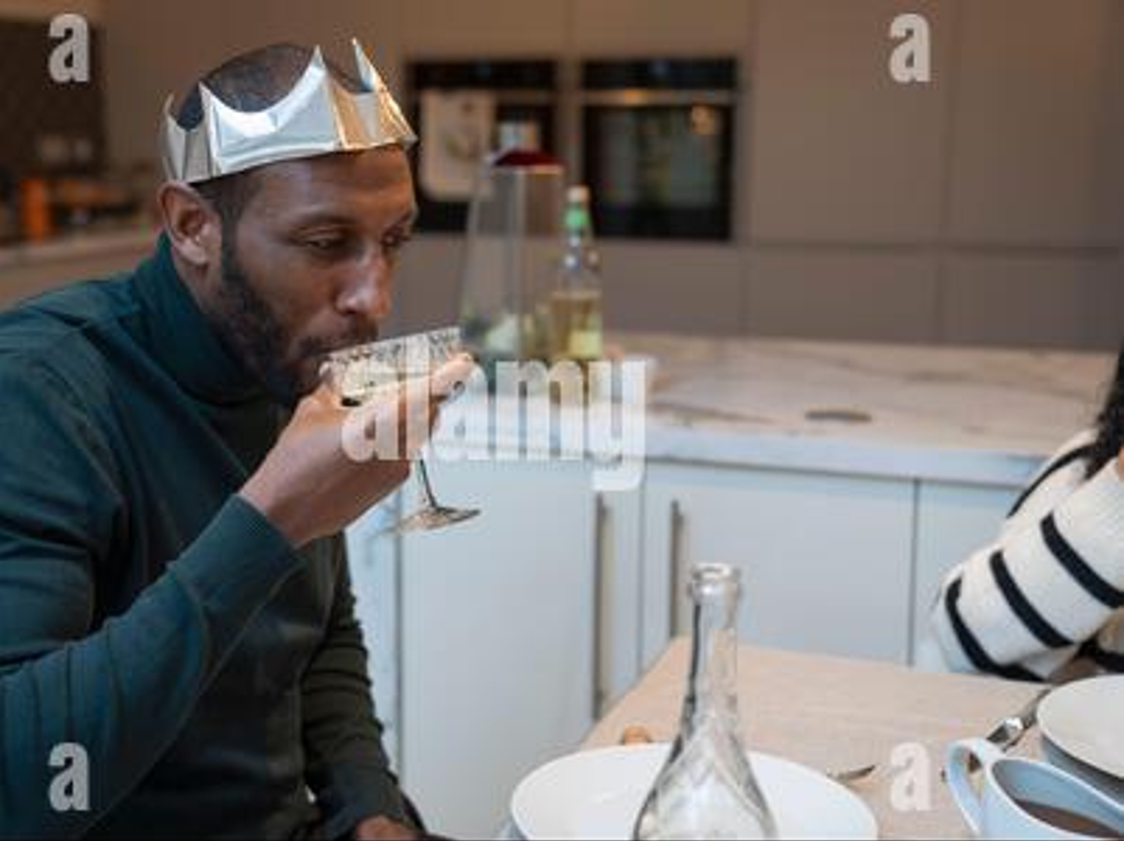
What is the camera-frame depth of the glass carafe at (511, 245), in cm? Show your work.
Opposite edges: (525, 124), (498, 361)
True span across the line of sight ≈ 30.5 cm
Apparent span = √((525 − 498)² + (361 − 124)²) = 239 px
Focal length ≈ 1490 px
Depth = focal length × true span / apparent span = 1490 × 30.5 / 239 = 190.1 cm
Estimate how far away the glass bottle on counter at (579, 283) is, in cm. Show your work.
Opposite edges: (576, 184), (576, 360)
True span across the line of sight ≈ 22.3 cm
Apparent span = 360 − 184 = 176 px
Depth = focal length × true span / apparent span = 1490 × 22.3 / 176 = 188.8 cm
